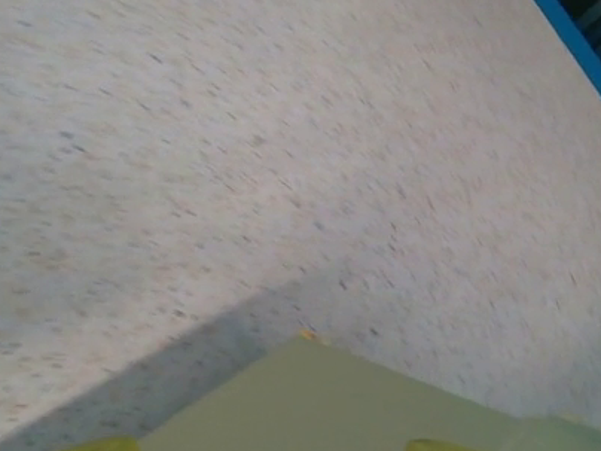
<question>Of the spot at <197, 410> and the spot at <386, 307>, which one is farther from the camera?</question>
<answer>The spot at <386, 307> is the more distant one.</answer>
<question>Based on this photo, what's the distance between the spot at <197, 410> and the spot at <386, 307>?</question>
<answer>I get 14.7 cm.</answer>
<question>How much depth separates the spot at <27, 308> from the spot at <298, 229>?</question>
<answer>Close to 9.0 cm.</answer>
<question>What's the range from the camera to the spot at <433, 69>?</question>
<answer>It's about 46.3 cm away.</answer>
<question>What depth would a depth sensor at the camera report for the spot at <600, 165>?</question>
<answer>That's 52.2 cm.</answer>
<question>how far away is the spot at <558, 209> from the camera in this shot</question>
<answer>46.2 cm.</answer>
